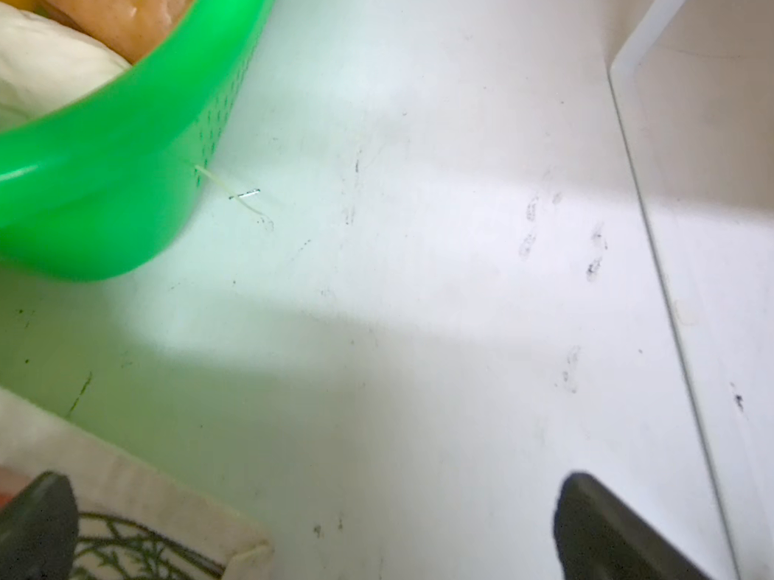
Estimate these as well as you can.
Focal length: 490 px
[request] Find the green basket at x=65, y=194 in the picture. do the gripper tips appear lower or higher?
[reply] lower
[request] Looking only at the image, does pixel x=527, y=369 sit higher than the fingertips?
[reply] yes
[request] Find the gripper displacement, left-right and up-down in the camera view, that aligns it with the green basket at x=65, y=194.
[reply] left 4.5 cm / up 5.1 cm
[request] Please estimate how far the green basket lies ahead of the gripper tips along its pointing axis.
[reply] 2.2 cm
